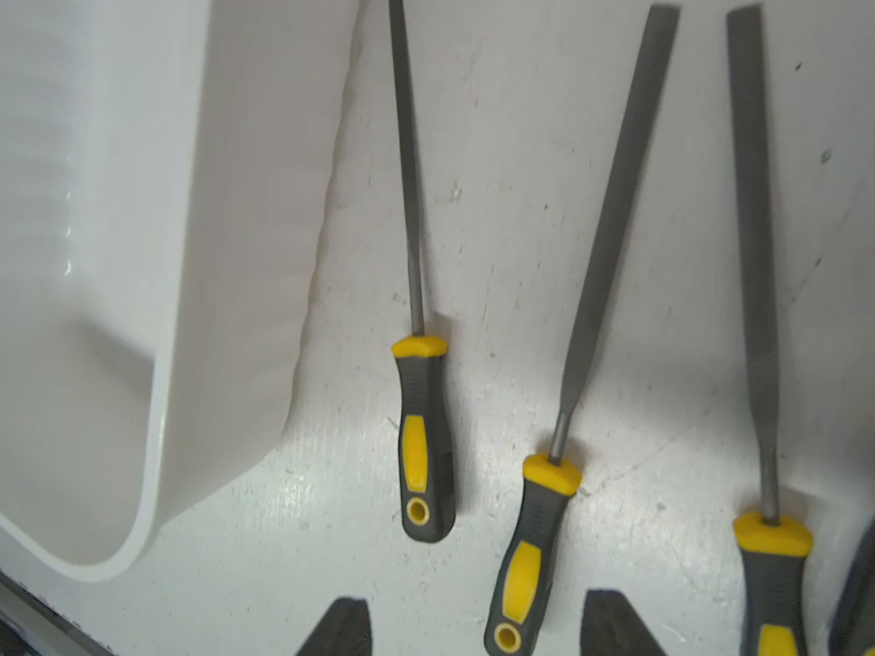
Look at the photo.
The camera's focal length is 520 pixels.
### my fingertips and the thin grey shaft at column 645, row 95, less than 7 cm apart?
No.

